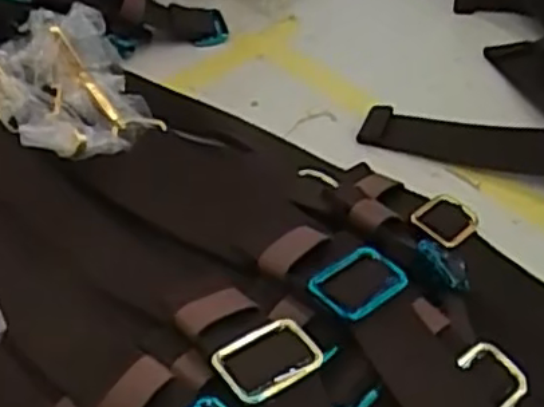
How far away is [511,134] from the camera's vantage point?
515 mm

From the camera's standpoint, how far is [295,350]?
0.34 metres

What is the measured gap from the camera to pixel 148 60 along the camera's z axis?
0.61m

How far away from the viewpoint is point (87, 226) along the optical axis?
1.521 ft

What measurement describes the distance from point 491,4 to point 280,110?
0.21m

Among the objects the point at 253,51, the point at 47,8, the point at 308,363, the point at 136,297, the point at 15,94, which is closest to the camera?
the point at 308,363

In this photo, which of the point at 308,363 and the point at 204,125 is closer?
the point at 308,363

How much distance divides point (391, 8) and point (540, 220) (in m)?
0.26

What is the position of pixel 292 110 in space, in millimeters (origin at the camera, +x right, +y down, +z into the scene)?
(15, -66, 562)

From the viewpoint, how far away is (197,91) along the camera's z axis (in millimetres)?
584

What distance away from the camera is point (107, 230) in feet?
1.50

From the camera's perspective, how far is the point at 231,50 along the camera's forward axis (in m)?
0.62

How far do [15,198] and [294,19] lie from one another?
287 millimetres

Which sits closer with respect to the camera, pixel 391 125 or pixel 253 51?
pixel 391 125

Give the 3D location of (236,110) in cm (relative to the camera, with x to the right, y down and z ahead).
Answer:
(-2.6, -6.7, 57.1)

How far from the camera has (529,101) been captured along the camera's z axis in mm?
599

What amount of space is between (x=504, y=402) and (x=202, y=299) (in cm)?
14.4

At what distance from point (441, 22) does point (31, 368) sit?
429 mm

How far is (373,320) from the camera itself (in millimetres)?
357

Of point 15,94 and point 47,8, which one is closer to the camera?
point 15,94

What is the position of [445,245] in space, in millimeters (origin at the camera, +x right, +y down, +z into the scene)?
(97, 24, 446)

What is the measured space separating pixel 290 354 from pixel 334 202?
11.6 cm

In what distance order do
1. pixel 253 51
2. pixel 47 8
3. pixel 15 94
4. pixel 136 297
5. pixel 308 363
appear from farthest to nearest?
pixel 253 51, pixel 47 8, pixel 15 94, pixel 136 297, pixel 308 363
